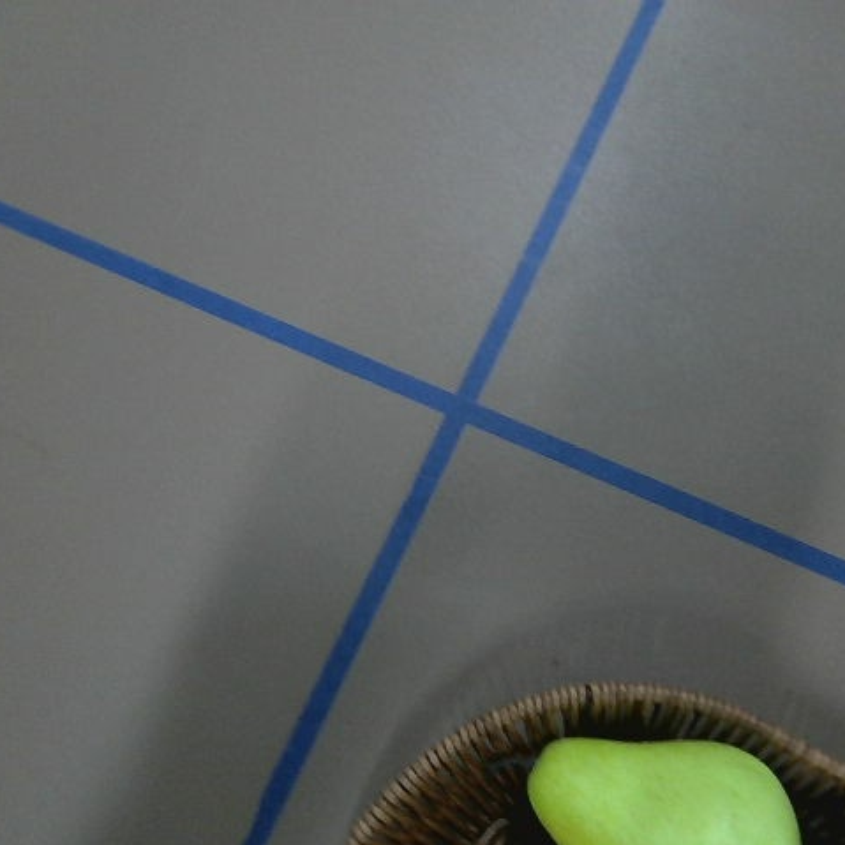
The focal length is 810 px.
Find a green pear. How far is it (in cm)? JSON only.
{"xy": [660, 801], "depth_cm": 25.6}
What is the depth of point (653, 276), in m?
0.366
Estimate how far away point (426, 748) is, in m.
0.322
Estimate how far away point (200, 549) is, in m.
0.337
